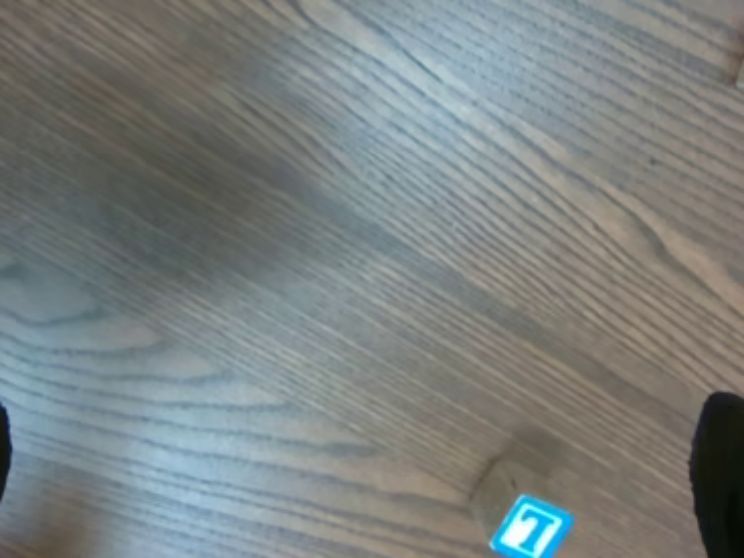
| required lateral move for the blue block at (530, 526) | Right |
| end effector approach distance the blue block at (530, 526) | 12.9 cm |
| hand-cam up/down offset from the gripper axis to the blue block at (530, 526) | Down 19.2 cm |
